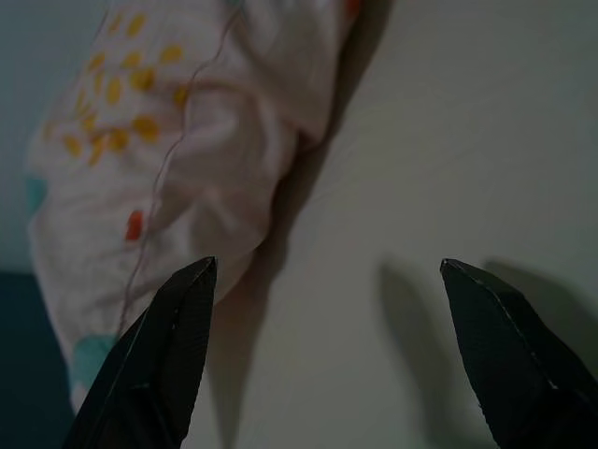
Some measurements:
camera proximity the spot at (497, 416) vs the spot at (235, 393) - The spot at (497, 416).
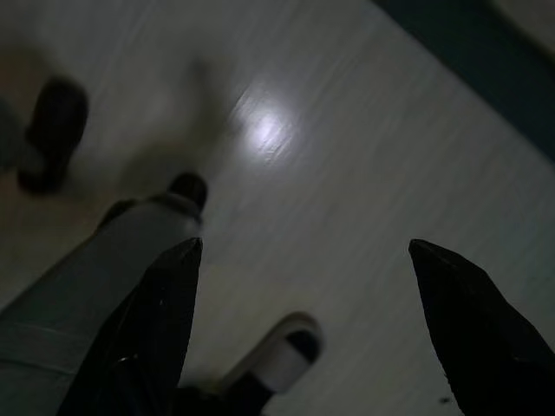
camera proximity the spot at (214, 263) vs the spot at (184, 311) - The spot at (184, 311).
